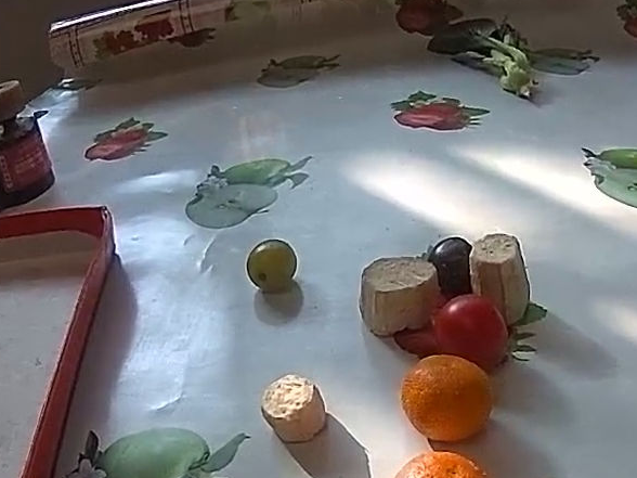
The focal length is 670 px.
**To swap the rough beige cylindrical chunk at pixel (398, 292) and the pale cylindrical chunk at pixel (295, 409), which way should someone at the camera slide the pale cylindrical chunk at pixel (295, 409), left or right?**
right

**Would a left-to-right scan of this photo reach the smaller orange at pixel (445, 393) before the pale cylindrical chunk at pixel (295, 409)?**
no

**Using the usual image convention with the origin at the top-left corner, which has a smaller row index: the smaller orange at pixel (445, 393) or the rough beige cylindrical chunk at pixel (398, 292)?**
the rough beige cylindrical chunk

